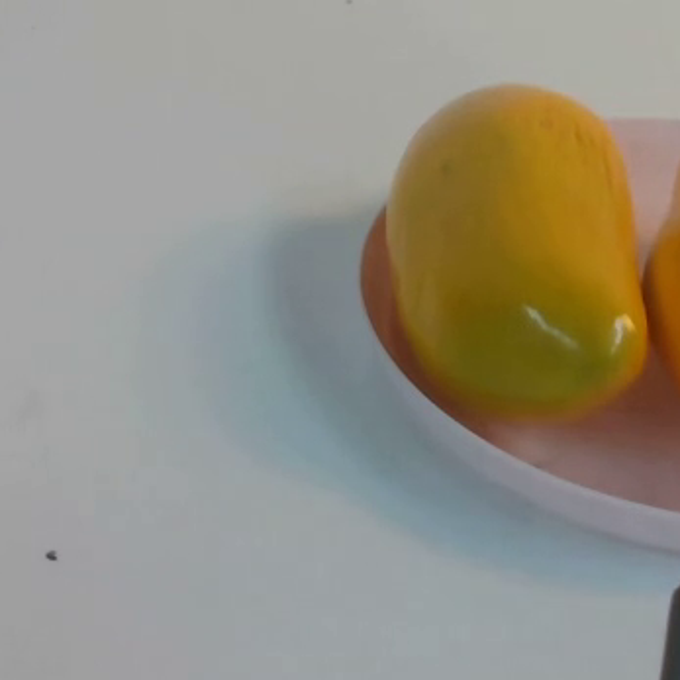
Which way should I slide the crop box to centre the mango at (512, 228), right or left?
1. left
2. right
2.
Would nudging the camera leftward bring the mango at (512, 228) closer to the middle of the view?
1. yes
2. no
2.
